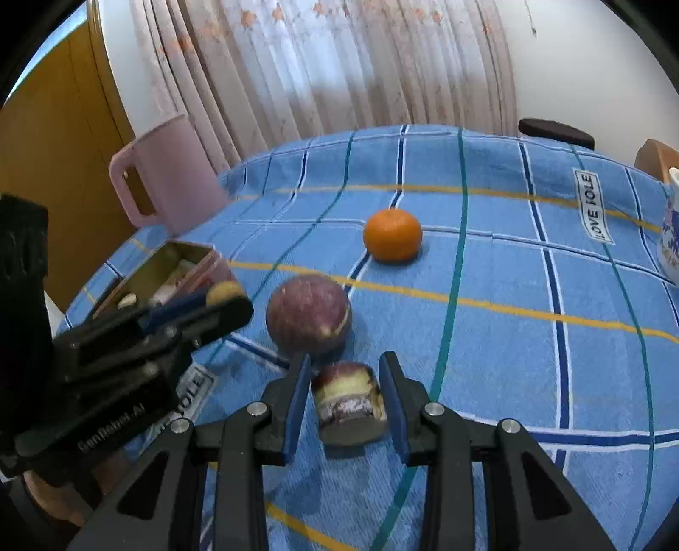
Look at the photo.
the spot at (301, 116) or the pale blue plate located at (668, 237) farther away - Not in the image.
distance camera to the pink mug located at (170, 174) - 34.3 centimetres.
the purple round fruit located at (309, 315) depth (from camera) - 13.3 centimetres.
